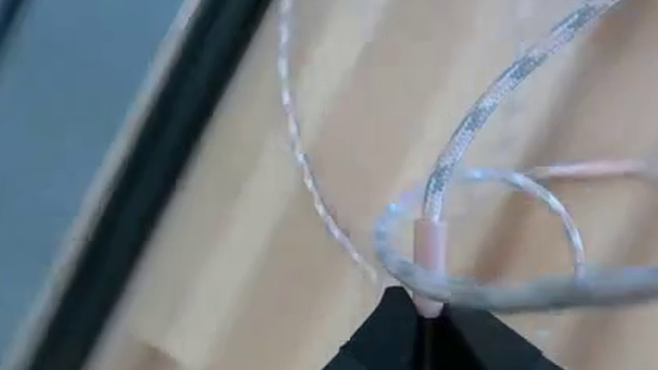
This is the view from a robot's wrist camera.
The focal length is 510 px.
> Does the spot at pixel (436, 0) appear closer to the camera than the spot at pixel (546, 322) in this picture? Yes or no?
no
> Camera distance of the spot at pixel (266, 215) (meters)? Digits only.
0.249
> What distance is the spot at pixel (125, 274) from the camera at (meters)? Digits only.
0.269
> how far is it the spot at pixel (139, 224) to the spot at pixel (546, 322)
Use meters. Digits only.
0.207
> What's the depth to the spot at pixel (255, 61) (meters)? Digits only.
0.266
